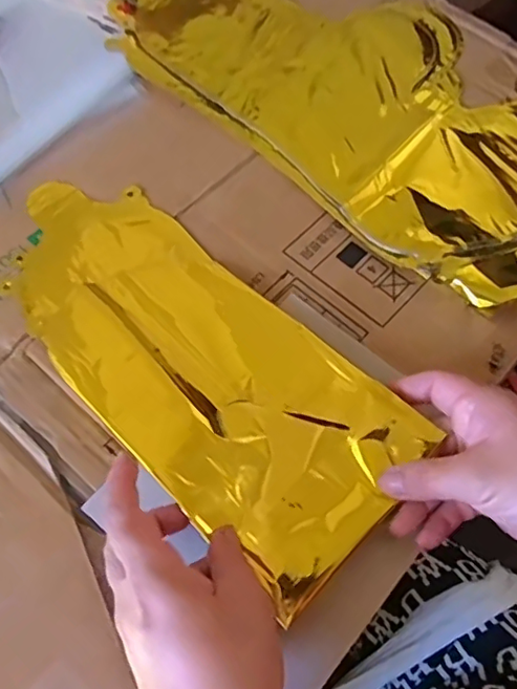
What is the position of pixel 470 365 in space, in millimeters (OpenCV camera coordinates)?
(139, 15, 386)

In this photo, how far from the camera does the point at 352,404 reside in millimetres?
346

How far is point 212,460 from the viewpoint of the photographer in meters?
0.338

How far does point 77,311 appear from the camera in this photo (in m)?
0.390

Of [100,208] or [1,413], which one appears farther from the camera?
[100,208]

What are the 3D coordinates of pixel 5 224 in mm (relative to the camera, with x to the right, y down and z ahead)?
(-182, -84, 443)

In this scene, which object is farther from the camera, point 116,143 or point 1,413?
point 116,143

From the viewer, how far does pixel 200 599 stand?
0.818 feet

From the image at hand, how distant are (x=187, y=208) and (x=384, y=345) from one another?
0.175m

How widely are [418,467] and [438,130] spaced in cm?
29.3

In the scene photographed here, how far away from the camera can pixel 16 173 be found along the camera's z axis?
0.469m

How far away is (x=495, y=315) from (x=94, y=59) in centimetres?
38.9

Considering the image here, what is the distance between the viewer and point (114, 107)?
50.4cm

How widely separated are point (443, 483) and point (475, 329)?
13.9cm

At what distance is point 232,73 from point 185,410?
0.303 metres

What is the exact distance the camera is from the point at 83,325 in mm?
386

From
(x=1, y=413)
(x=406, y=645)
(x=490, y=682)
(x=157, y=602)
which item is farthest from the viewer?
(x=406, y=645)

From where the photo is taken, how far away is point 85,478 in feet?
1.141

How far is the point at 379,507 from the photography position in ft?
1.057

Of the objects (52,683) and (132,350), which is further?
(132,350)

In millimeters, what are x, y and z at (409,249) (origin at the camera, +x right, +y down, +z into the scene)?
(105, -64, 416)

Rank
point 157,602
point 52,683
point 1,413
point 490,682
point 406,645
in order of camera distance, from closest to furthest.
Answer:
point 157,602
point 52,683
point 1,413
point 490,682
point 406,645
